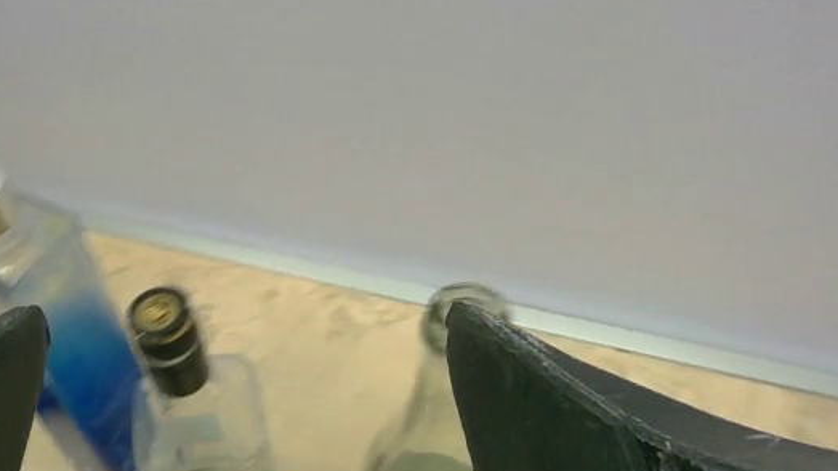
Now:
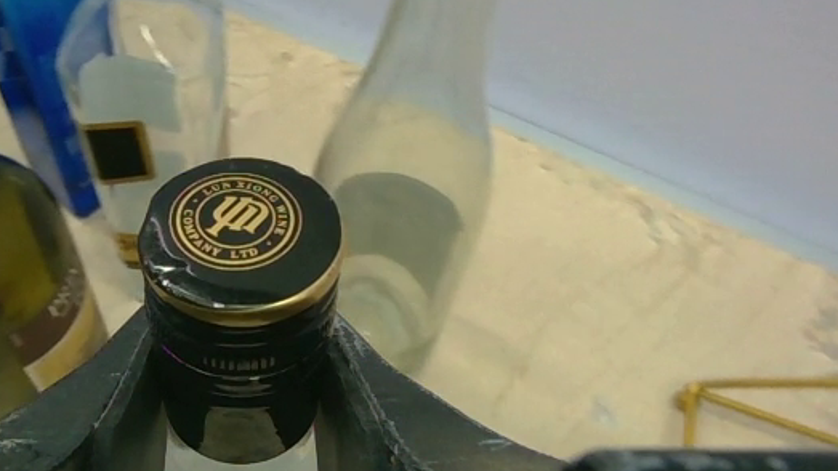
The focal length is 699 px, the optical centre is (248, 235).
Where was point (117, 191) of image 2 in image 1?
out of view
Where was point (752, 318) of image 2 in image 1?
hidden
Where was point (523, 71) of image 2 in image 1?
[480, 265]
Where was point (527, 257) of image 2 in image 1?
hidden
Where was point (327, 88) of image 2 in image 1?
[317, 317]
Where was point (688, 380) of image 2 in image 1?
out of view
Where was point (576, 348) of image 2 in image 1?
out of view
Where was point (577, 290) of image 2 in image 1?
hidden
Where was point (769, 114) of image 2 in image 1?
[694, 274]
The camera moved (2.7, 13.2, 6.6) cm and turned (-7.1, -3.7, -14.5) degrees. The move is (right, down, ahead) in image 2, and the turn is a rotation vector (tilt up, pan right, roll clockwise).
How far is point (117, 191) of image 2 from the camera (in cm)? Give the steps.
In image 1: out of view, so can't triangulate
Estimated depth ≈ 35.2 cm
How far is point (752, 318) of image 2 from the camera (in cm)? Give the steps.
In image 1: hidden, so can't triangulate
Estimated depth ≈ 42.7 cm
